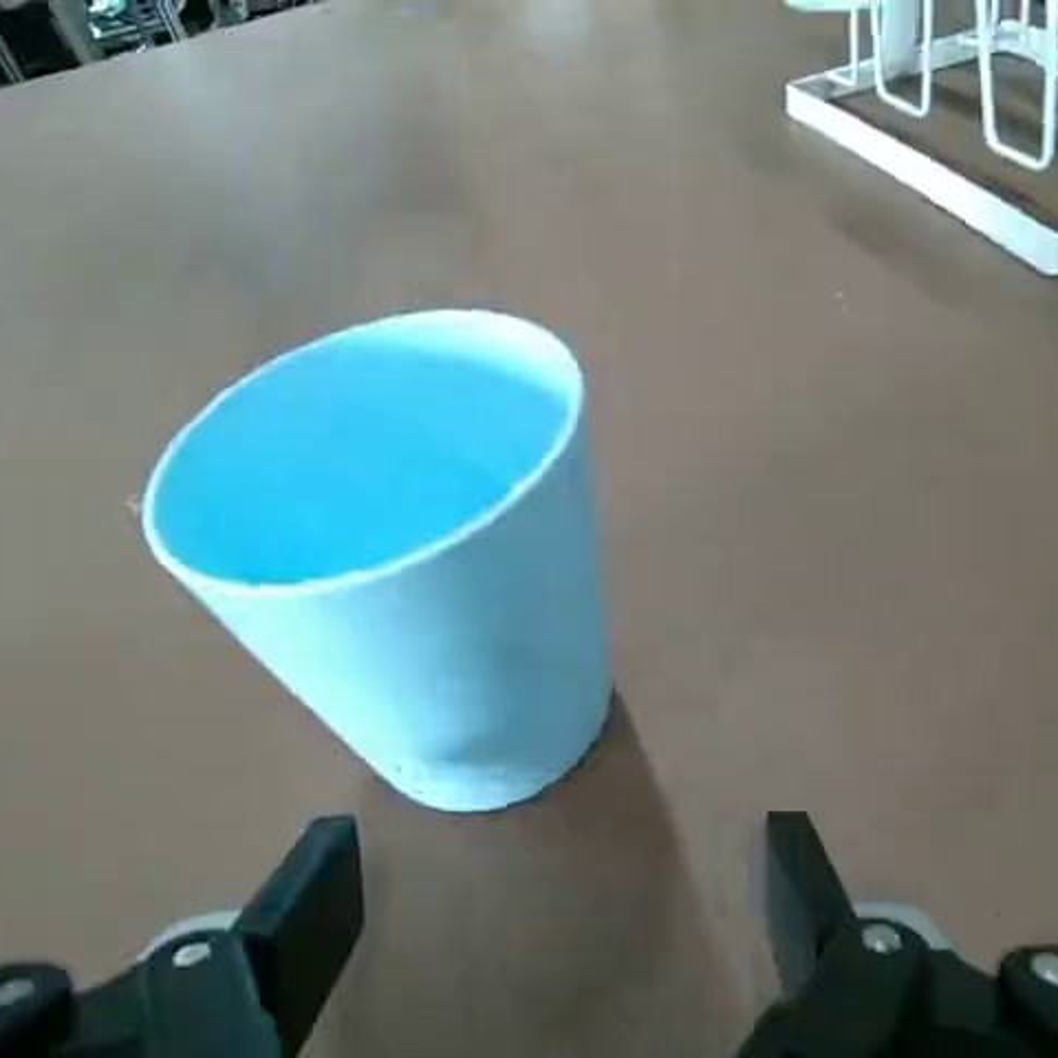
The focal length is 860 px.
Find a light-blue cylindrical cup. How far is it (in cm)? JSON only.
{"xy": [426, 574], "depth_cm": 12.1}
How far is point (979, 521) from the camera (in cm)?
21.6
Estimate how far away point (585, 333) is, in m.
0.32
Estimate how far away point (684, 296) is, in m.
0.33
